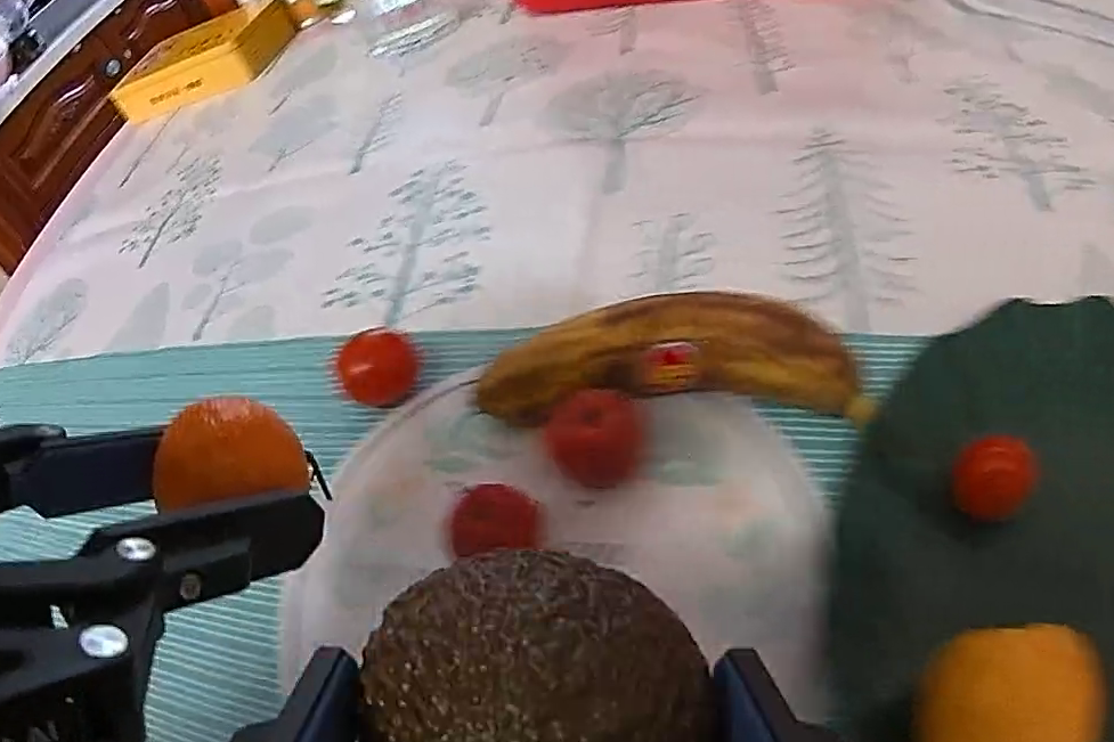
Do you know how wide the red tomato is in millimeters? Roughly is fine. Number only.

37

Could you estimate how far the spotted banana is from the camera in millimeters? Roughly is fine. Number only.

241

Tell me: the white plate at pixel (716, 514) or the red tomato, which is nearer the camera?

white plate

Camera-to-dark green leaf plate at pixel (1104, 423) range in millimeters? Roughly is fine. Number only.

198

Compare the depth of the red fruit and the mandarin. Which is farther?

red fruit

